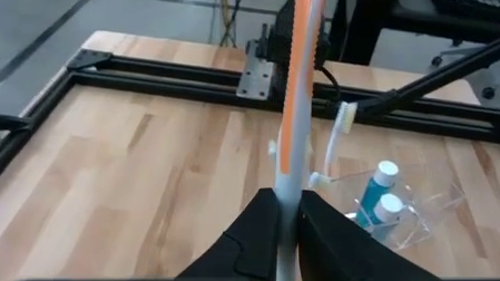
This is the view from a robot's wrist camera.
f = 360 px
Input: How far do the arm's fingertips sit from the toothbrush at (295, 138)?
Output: 3cm
